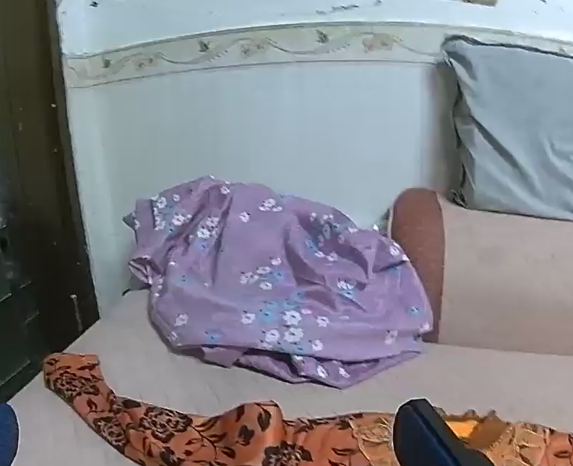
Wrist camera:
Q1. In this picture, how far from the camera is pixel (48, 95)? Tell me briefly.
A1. Its depth is about 39.2 inches.

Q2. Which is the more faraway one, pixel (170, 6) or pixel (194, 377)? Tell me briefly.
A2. Farther: pixel (170, 6)

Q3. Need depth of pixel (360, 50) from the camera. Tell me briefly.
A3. Roughly 37.7 inches.

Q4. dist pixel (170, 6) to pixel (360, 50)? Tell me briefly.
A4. About 19.3 inches, straight-line.

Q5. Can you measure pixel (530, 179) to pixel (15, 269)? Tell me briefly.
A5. I get 46.9 inches.

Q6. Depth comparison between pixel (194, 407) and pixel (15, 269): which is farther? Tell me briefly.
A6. Looks like pixel (15, 269).

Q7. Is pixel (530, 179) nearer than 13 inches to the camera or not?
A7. No

